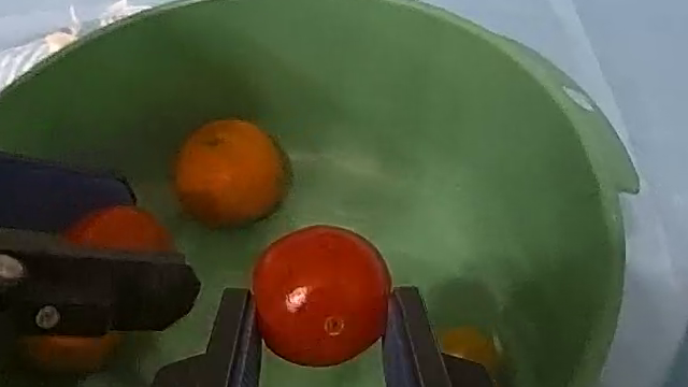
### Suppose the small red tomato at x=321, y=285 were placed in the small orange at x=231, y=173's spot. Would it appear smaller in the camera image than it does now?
yes

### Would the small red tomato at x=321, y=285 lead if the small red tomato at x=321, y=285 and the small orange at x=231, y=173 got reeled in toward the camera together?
yes

